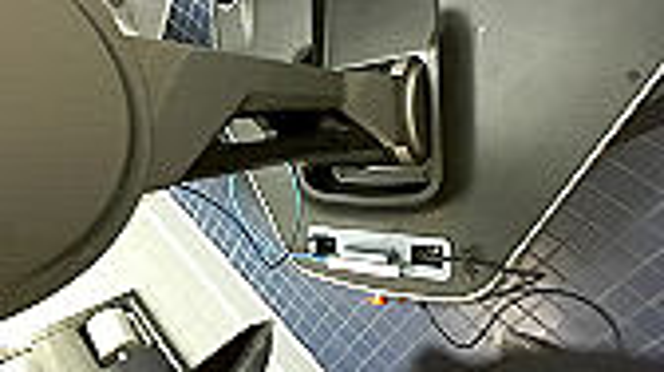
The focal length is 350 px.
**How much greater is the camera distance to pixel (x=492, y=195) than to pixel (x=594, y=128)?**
Measured from the camera, pixel (x=492, y=195) sits behind pixel (x=594, y=128) by 55 mm.

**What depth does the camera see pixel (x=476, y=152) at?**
The z-distance from the camera to pixel (x=476, y=152) is 405 mm.

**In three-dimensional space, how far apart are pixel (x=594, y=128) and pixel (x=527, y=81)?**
The 3D distance between pixel (x=594, y=128) and pixel (x=527, y=81) comes to 80 mm.

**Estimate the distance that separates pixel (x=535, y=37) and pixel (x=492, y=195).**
A straight line from pixel (x=535, y=37) to pixel (x=492, y=195) would be 174 mm long.

